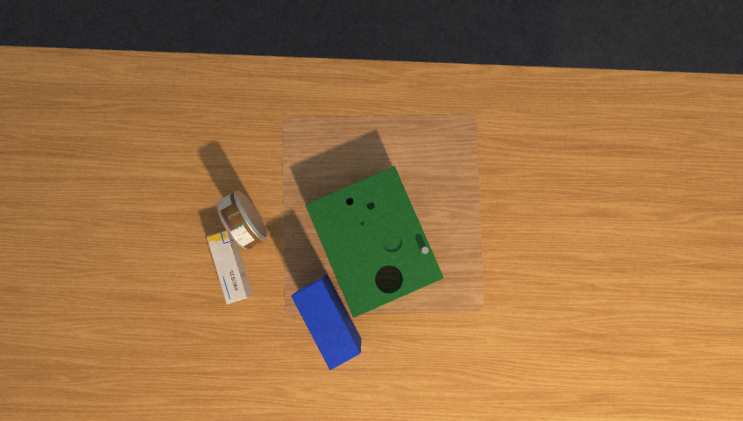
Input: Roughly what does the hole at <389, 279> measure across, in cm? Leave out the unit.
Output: 4.1
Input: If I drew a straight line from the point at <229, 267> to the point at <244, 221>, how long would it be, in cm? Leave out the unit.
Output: 9.1
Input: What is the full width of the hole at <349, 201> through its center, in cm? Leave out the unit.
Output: 1.2
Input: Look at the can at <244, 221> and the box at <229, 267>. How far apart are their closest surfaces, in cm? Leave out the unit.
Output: 1.3
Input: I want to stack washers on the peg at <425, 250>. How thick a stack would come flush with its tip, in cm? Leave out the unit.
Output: 1.5
